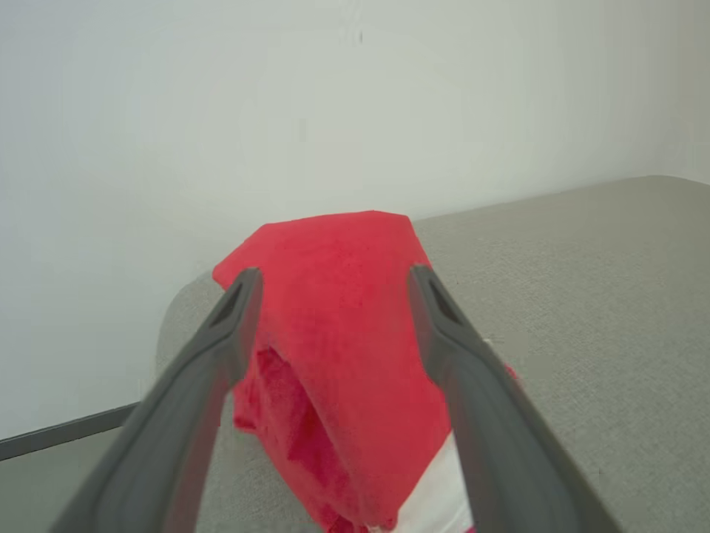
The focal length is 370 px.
**Question:** Can you tell how far pixel (678, 47) is from the camera? Tell me briefly.
**Answer:** About 59.2 centimeters.

**Question:** Estimate the distance between the camera and pixel (22, 151). Tell me briefly.
**Answer:** Somewhere near 33.2 centimeters.

**Question:** Find the distance between pixel (372, 38) and the camera. Tell me briefly.
**Answer:** Approximately 40.7 centimeters.

**Question:** Pixel (707, 49) is how far from pixel (178, 228)? Tell me briefly.
**Answer:** approx 87.8 centimeters

**Question:** closer one? pixel (178, 228) / pixel (10, 117)
Tell me briefly.
**Answer:** Pixel (10, 117) is nearer the lens.

**Question:** How far from the camera would you say pixel (707, 49) is? Tell me briefly.
**Answer:** Looks like 61.9 centimeters.

**Question:** From the camera's point of view, is pixel (120, 324) more than 30 centimeters away? Return a boolean.
**Answer:** True

**Question:** I need the actual distance from pixel (10, 117) to pixel (678, 47), not the on-screen one. Tell me briefly.
**Answer:** Just about 90.6 centimeters.

